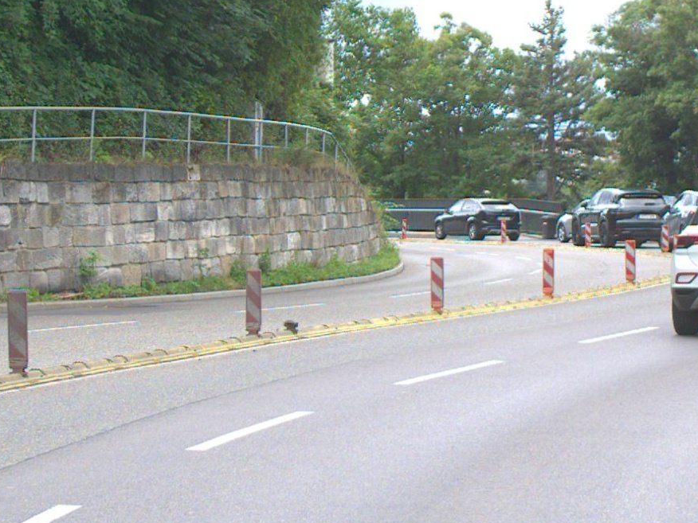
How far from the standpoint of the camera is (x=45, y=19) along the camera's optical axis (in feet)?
131

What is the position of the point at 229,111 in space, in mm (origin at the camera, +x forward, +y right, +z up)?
(49503, -2175, 2713)

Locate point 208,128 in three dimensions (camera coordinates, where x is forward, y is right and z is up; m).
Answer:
(48.03, -2.47, 2.33)

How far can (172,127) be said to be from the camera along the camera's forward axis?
45.8m

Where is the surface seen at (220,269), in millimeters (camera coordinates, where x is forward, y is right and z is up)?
(43114, -2032, -129)

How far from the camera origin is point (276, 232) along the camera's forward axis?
45992mm

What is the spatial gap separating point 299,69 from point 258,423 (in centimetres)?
3431

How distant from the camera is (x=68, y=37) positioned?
41.7 meters

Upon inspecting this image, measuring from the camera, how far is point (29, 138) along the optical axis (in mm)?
40259

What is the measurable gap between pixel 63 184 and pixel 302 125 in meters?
18.7

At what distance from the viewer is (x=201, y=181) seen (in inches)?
1673

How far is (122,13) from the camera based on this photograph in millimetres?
42893

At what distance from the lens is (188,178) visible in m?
41.9

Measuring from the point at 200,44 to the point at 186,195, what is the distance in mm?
5181

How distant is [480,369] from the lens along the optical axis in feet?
77.2

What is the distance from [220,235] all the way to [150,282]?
2973 mm
